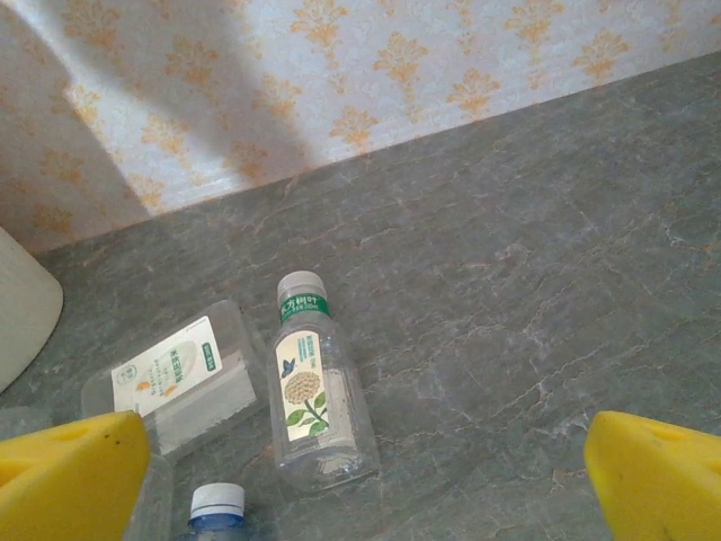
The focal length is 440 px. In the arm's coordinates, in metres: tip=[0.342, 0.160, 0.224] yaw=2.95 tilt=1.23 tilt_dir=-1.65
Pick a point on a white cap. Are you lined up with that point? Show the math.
White cap: pixel (216, 498)
Where the gripper would land if it went straight down: below the image
Gap right in the image ≈ -0.148 m
Gap up in the image ≈ 0.043 m
Image right, in the arm's axes = (cos(yaw), sin(yaw)) = (cos(2.95), sin(2.95)) = (-0.982, 0.190)
Image up, in the arm's axes = (-sin(yaw), cos(yaw)) = (-0.190, -0.982)
Move = gap right · image right + gap up · image up = -0.148 · (-0.982, 0.190) + 0.043 · (-0.190, -0.982) = (0.137, -0.070) m
New position = tip + move = (0.342, 0.160) + (0.137, -0.070) = (0.479, 0.090) m
Distance to move = √(0.137² + (-0.070)²) = 0.154 m
Lined up (within 0.02 m)? 0.154 ≥ 0.02, so no
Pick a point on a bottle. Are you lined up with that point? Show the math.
Bottle: pixel (323, 440)
Where the gripper would land if it went straight down: below the image
Gap right in the image ≈ -0.073 m
Gap up in the image ≈ 0.065 m
Image right, in the arm's axes = (cos(yaw), sin(yaw)) = (cos(2.95), sin(2.95)) = (-0.982, 0.190)
Image up, in the arm's axes = (-sin(yaw), cos(yaw)) = (-0.190, -0.982)
Move = gap right · image right + gap up · image up = -0.073 · (-0.982, 0.190) + 0.065 · (-0.190, -0.982) = (0.059, -0.078) m
New position = tip + move = (0.342, 0.160) + (0.059, -0.078) = (0.401, 0.082) m
Distance to move = √(0.059² + (-0.078)²) = 0.098 m
Lined up (within 0.02 m)? 0.098 ≥ 0.02, so no
